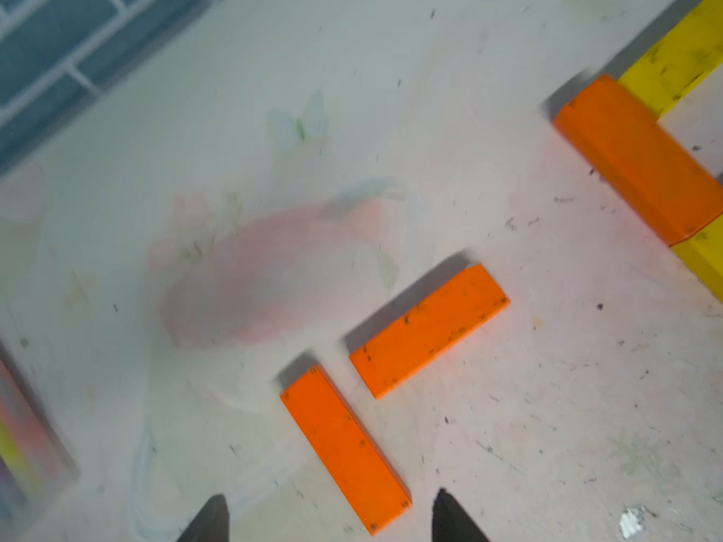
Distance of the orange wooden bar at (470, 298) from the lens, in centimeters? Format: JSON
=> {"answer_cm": 19.8}
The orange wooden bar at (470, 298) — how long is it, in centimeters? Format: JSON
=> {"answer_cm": 8.8}
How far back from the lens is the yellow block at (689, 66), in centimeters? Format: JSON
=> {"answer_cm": 18.5}
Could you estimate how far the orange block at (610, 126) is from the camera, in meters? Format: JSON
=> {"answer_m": 0.189}
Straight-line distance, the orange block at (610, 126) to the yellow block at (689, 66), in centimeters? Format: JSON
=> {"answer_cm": 4.6}
